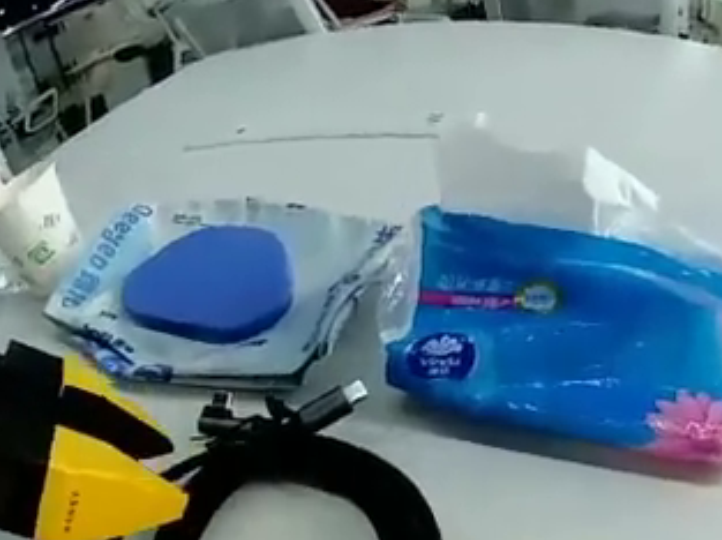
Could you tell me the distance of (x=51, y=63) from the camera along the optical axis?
4058 mm

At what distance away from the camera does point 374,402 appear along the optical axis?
19.0 centimetres

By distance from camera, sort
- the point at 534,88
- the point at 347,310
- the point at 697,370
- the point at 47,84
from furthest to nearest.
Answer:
the point at 47,84 > the point at 534,88 > the point at 347,310 > the point at 697,370

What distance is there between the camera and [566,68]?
0.531m

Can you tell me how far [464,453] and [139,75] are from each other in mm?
4486

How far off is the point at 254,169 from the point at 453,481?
1.045 ft

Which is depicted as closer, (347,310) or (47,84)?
(347,310)

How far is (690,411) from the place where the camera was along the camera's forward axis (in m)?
0.133

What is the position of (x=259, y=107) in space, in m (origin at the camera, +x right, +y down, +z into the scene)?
(-0.124, -0.201, 0.566)

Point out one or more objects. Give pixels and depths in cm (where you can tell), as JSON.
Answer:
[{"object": "paper cup", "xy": [40, 222], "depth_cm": 28.9}, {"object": "cable", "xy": [414, 534]}, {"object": "blue tissue pack", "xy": [580, 335], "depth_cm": 15.7}, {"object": "Deegeo wet-wipe pack", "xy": [102, 266], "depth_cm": 29.3}]

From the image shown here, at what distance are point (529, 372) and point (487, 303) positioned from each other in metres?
0.030

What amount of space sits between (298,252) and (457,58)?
0.459 metres

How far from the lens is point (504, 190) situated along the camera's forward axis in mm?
167

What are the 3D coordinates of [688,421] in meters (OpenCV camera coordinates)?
(0.110, 0.047, 0.132)

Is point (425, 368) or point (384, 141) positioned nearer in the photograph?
point (425, 368)

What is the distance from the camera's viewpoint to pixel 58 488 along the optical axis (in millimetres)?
100

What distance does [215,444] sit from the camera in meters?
0.170

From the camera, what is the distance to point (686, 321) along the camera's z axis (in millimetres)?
140
